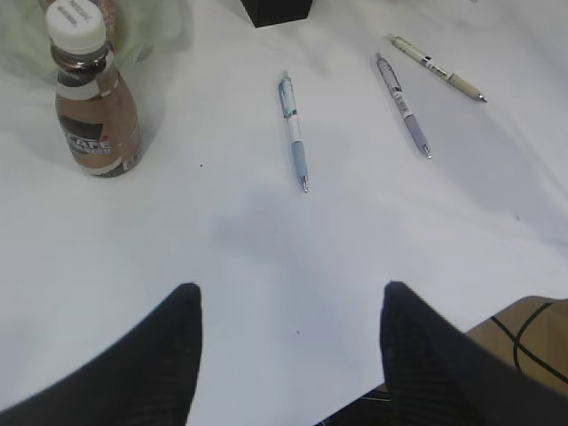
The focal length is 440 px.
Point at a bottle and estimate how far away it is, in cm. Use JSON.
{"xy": [95, 106], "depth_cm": 31.0}
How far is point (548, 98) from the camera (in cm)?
58.0
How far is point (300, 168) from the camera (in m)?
0.436
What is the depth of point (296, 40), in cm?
52.1
